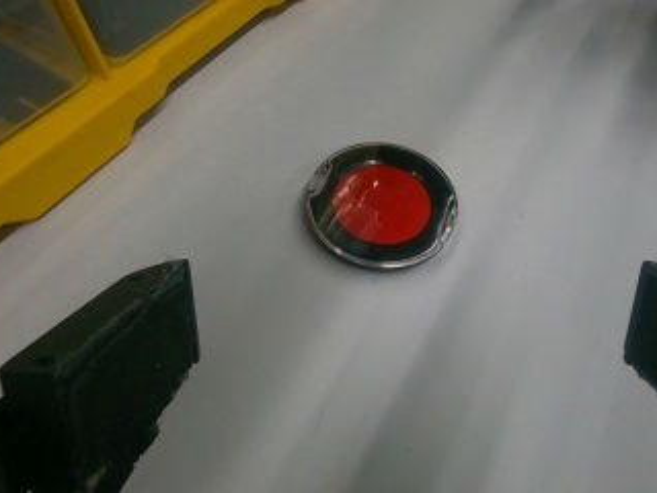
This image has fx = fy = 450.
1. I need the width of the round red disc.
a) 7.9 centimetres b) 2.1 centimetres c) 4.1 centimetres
c
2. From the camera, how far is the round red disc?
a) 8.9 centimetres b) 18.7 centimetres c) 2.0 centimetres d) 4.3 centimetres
b
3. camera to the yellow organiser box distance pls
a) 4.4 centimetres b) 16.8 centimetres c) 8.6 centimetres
b
